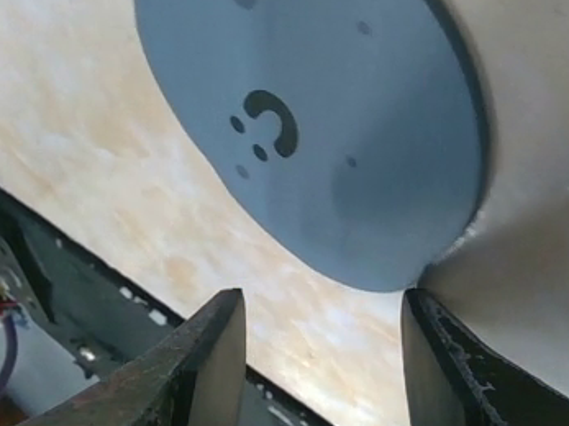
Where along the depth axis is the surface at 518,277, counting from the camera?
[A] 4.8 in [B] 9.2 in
A
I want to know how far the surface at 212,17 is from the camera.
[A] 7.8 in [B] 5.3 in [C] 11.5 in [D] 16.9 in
B
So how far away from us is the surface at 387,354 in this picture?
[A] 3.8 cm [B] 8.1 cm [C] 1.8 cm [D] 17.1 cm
D
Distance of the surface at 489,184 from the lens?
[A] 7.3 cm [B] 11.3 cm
B
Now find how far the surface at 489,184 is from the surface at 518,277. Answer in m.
0.020 m.
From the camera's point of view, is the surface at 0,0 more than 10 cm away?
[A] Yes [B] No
A
